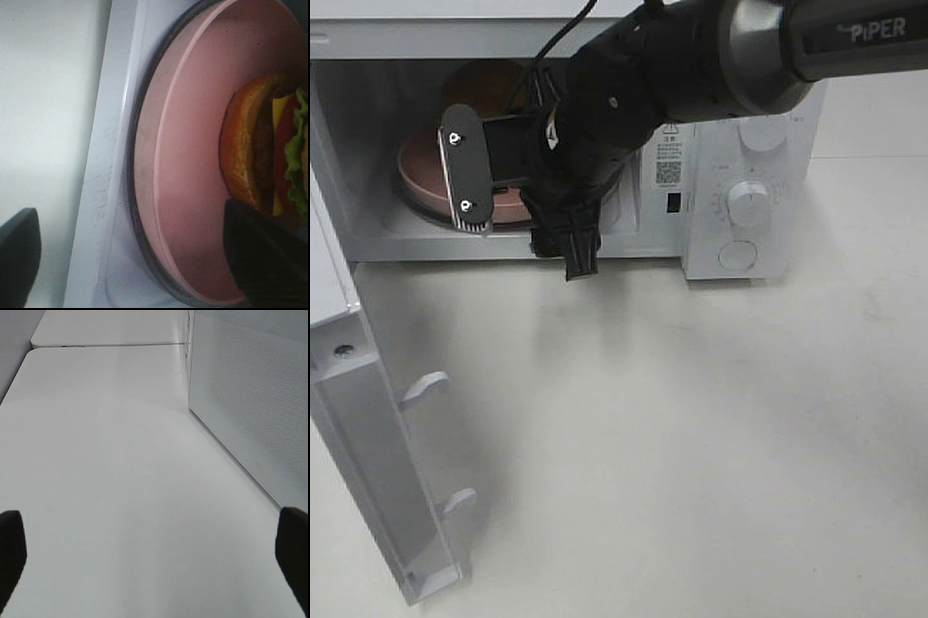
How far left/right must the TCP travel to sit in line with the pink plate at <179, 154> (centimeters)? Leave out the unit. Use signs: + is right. +3.9
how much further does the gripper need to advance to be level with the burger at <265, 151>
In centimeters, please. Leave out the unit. 11.2
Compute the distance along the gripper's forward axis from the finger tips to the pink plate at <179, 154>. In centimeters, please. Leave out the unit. 11.0
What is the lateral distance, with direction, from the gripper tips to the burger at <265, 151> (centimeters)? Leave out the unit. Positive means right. +10.1
